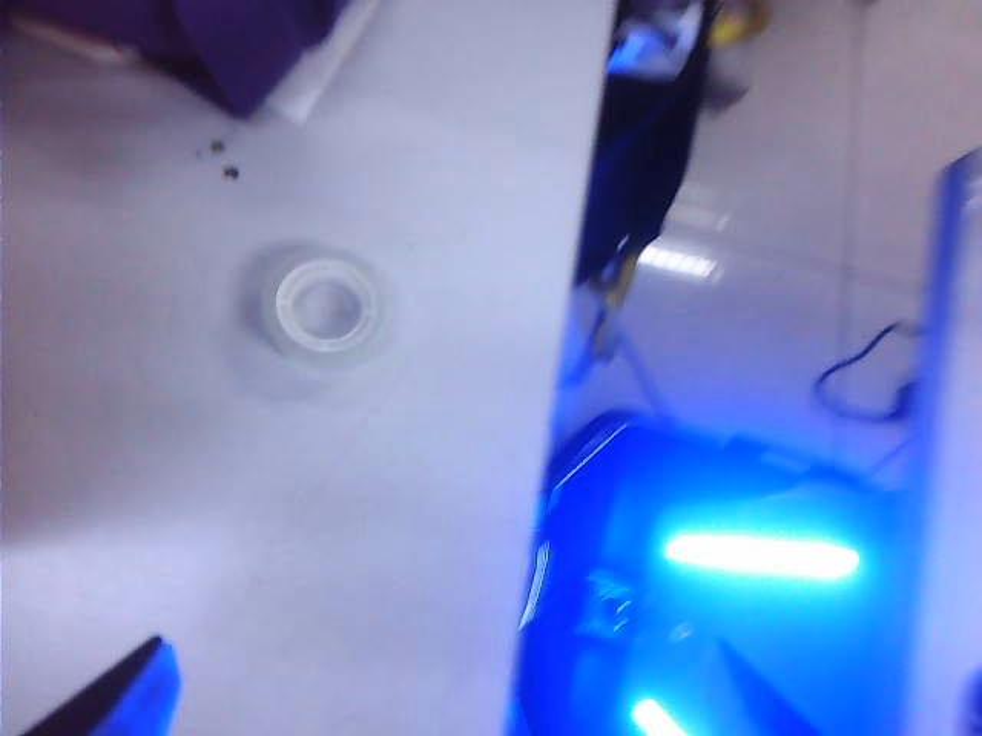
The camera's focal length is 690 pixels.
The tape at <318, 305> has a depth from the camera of 0.280 meters.
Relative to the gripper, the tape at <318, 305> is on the left.
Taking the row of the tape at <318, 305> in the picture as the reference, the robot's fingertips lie below it.
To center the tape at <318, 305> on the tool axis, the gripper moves 0.067 meters left and 0.034 meters down.
